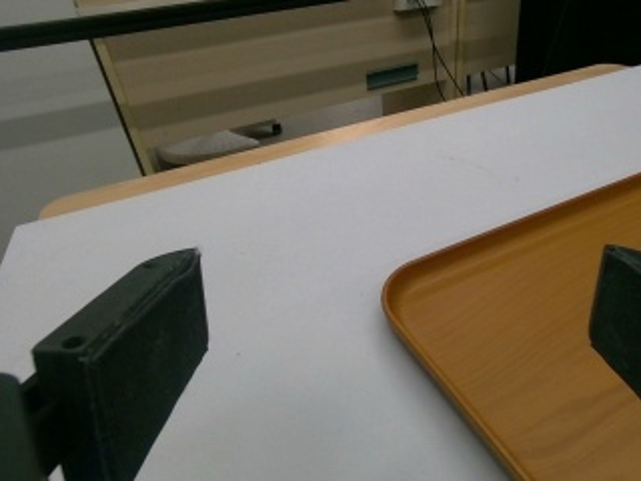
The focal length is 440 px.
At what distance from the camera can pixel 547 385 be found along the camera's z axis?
17.6 centimetres

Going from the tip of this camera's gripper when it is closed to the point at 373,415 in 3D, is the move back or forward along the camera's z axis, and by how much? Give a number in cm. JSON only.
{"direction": "forward", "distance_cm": 6.7}

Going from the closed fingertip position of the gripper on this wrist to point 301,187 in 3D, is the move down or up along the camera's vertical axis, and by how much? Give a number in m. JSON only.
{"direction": "up", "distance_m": 0.052}

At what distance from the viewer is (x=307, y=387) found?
19.7cm

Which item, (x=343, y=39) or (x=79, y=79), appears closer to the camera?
(x=79, y=79)

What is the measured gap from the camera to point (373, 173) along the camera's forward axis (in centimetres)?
37.0

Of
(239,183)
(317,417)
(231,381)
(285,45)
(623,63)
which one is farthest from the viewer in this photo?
(285,45)

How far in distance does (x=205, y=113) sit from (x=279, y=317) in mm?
1243

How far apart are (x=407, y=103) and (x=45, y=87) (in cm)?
130.5

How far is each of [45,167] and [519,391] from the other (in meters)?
1.351

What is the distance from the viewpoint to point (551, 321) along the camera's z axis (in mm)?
204

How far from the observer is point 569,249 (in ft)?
0.812

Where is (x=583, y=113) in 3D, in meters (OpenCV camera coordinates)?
(0.272, -0.132, 0.427)

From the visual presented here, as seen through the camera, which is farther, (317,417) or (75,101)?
(75,101)

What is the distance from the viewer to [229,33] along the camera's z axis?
4.119ft

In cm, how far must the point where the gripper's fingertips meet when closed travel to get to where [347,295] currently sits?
13.4

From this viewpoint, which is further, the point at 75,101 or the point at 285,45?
the point at 285,45

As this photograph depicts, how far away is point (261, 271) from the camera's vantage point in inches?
10.80

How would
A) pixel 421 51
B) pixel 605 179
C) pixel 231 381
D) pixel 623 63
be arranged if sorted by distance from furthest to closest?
pixel 421 51 > pixel 623 63 > pixel 605 179 > pixel 231 381

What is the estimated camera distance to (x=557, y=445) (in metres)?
0.155

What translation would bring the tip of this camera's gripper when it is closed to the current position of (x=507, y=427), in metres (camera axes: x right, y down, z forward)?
(0.055, 0.066, 0.051)

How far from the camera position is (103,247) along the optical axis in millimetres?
323

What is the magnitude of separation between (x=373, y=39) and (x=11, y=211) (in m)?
1.179

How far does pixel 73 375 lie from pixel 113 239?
0.295m

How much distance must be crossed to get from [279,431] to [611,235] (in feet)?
0.734

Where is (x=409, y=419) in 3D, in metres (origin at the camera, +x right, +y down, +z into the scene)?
(0.037, 0.074, 0.176)

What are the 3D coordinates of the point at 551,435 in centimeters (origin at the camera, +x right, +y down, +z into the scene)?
(8.8, 7.4, 15.8)
